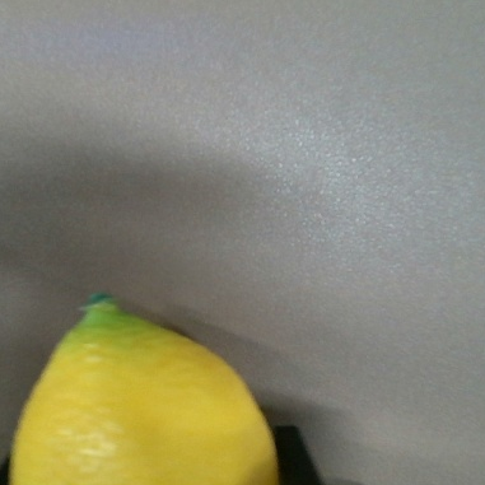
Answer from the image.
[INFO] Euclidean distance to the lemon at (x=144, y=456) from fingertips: 2.5in
